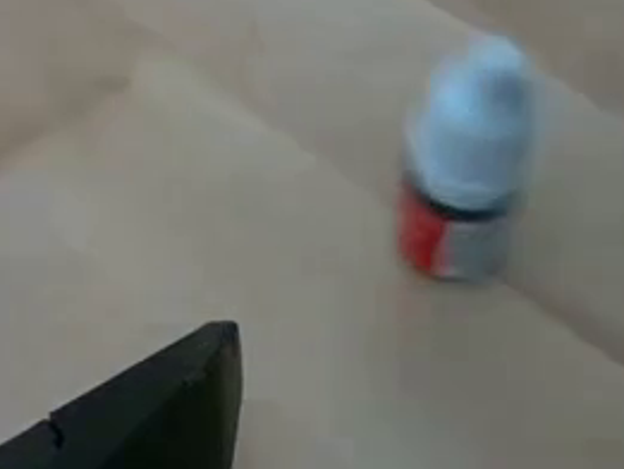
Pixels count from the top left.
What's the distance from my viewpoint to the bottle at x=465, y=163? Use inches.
4.0in
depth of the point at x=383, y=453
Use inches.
4.7in
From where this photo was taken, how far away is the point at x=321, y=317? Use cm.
13.0cm
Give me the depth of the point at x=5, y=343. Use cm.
12.9cm
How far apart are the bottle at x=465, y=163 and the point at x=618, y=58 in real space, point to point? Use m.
0.075m
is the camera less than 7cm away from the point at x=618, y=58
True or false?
false
